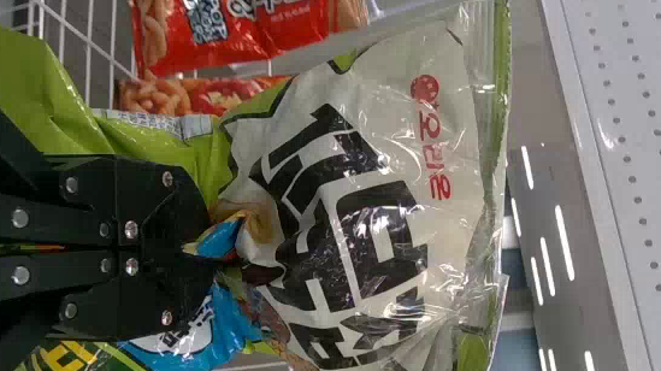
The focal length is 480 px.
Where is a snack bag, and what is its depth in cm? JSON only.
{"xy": [202, 12], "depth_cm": 40.3}
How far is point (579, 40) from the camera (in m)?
0.376
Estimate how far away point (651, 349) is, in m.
0.319
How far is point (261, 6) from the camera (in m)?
0.402
